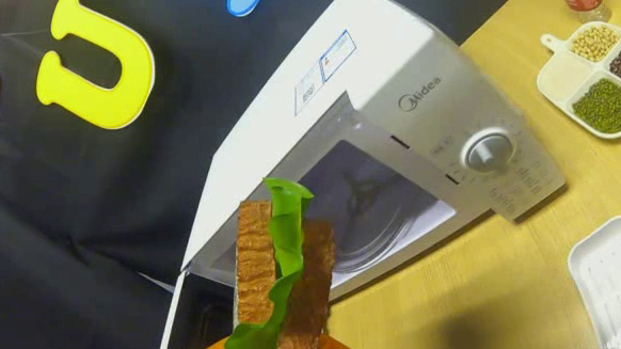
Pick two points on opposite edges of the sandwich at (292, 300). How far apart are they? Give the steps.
True span ≈ 3.3 cm
Opposite edges: (235, 295), (328, 304)
Span in the image = √((328 − 235)² + (304 − 295)²) = 93 px
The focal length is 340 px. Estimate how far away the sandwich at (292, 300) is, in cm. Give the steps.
Depth = focal length × true span / span in the image = 340 × 3.3 / 93 = 12.1 cm
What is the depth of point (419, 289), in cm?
39.2
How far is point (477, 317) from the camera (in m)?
0.298
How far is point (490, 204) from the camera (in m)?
0.276
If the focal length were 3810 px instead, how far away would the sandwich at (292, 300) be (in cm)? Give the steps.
Depth = focal length × true span / span in the image = 3810 × 3.3 / 93 = 135.2 cm
